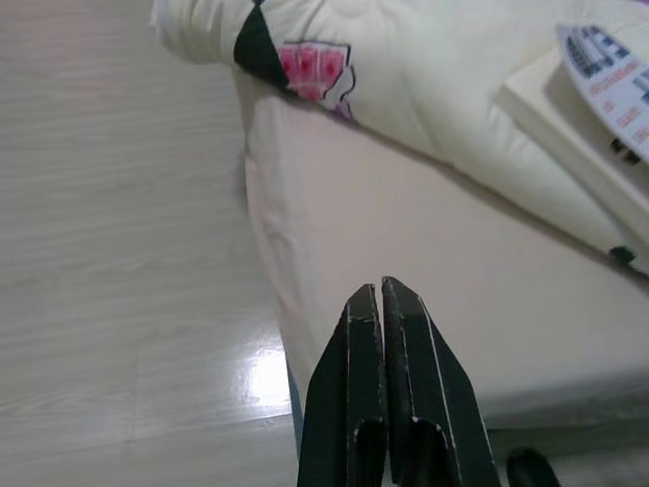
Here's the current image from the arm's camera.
(1) Is it the case that the point at (147, 345) lies farther from the camera than the point at (495, 61)?
Solution: yes
(2) Q: distance between the point at (66, 263) and the point at (215, 413)? Use inches.
Solution: about 17.4 in
(3) Give an estimate of the distance between the point at (214, 202) and the point at (495, 61). Use inches.
Solution: about 26.1 in
(4) What's the camera's distance to the point at (147, 239)? Use inches.
Solution: about 33.3 in
(5) Pick the farther one: the point at (66, 263) or the point at (447, 399).
Solution: the point at (66, 263)
(6) Work out how far the point at (215, 413) is from the camera's viewpoint. Use inches.
Solution: about 27.6 in
(7) How far off is the point at (214, 202) from whoever took this picture? Use inches.
Solution: about 34.4 in
(8) Estimate the real-world distance between the point at (447, 399) and the point at (147, 345). Use inches.
Solution: about 31.8 in
